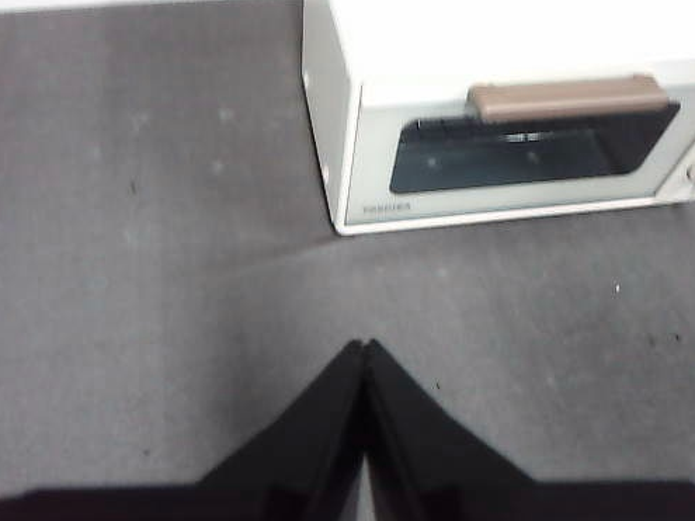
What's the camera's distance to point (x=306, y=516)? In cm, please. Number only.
7.4
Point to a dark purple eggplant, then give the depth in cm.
No dark purple eggplant in view
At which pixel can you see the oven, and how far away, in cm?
(x=542, y=63), 42.0 centimeters
